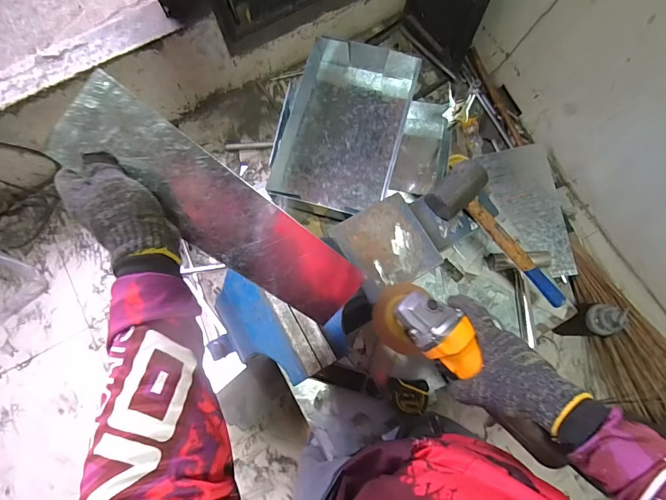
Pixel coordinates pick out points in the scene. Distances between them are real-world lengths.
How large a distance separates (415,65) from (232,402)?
113.9 cm

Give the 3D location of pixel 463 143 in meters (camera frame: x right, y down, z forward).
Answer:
(0.510, -0.418, 1.476)

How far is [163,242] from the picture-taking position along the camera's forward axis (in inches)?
14.03

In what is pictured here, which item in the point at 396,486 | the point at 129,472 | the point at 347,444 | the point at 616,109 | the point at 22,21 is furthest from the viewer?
the point at 22,21

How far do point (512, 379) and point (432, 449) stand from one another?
12.1cm

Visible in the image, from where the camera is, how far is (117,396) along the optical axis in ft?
0.947

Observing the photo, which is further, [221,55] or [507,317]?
[221,55]

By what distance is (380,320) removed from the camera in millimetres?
546

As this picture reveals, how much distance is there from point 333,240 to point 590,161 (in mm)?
1157

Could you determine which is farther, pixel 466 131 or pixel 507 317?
pixel 466 131

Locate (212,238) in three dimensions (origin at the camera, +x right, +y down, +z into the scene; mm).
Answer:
(-144, -14, 451)

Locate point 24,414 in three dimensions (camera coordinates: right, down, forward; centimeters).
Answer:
(-105.8, 56.6, 129.4)

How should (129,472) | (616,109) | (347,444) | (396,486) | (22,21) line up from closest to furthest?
(129,472), (396,486), (347,444), (616,109), (22,21)

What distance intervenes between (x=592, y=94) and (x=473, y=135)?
393 millimetres

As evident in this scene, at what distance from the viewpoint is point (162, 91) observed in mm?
1312

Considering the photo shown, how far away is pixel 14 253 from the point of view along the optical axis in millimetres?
1366

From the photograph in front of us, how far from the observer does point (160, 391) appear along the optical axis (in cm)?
29.4

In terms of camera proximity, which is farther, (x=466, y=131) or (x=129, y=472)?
(x=466, y=131)

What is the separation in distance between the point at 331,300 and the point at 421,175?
0.489m

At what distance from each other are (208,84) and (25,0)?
638 millimetres

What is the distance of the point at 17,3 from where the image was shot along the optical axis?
1.289m

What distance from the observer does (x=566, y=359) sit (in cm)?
125.7

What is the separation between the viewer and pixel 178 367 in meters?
0.313
